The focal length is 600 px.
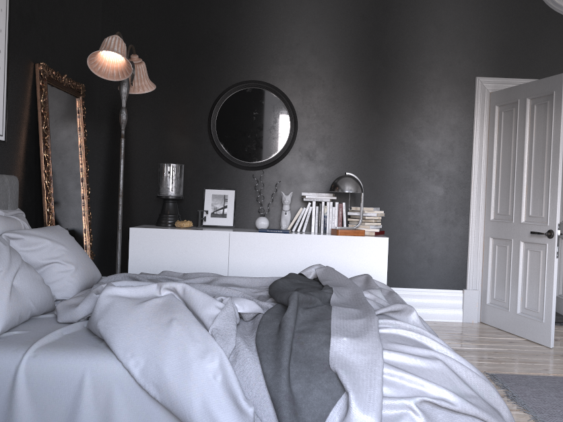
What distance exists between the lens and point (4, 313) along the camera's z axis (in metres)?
2.55

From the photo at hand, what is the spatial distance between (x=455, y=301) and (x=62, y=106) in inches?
166

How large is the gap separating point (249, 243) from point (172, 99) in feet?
5.88

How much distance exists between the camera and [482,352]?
4.94 metres

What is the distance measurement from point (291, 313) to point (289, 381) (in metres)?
0.31

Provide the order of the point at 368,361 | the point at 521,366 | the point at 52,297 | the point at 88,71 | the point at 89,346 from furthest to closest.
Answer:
the point at 88,71, the point at 521,366, the point at 52,297, the point at 89,346, the point at 368,361

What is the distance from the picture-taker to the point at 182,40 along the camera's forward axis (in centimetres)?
614

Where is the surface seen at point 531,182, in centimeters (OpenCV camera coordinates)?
(230, -26, 546)

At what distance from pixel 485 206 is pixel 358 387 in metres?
4.43

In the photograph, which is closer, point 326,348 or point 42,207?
point 326,348

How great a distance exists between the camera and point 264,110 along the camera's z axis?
612 cm

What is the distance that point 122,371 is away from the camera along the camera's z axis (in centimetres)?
234

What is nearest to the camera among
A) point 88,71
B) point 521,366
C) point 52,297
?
point 52,297

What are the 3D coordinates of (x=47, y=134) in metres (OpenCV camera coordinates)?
(-1.82, -0.60, 4.68)

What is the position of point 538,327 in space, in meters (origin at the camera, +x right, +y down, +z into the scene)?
(2.29, 1.04, 5.30)

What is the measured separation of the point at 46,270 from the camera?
333cm

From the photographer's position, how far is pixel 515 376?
425 centimetres

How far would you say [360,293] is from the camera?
129 inches

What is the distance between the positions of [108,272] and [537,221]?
13.8 ft

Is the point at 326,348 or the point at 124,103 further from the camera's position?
the point at 124,103

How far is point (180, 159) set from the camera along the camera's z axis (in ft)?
20.2

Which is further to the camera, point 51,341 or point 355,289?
point 355,289

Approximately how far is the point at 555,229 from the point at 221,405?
3.93 m
